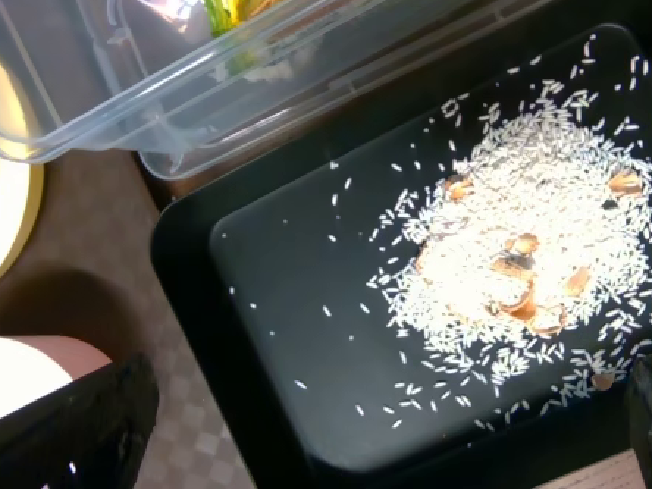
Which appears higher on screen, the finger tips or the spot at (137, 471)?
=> The finger tips.
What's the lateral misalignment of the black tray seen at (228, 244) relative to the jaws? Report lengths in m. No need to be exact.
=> 0.09 metres to the left.
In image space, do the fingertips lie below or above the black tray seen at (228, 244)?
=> Below.
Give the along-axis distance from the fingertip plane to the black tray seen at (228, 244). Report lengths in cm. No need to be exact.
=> 16 centimetres.
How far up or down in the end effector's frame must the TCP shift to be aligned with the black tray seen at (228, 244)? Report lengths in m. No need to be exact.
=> 0.05 metres down.
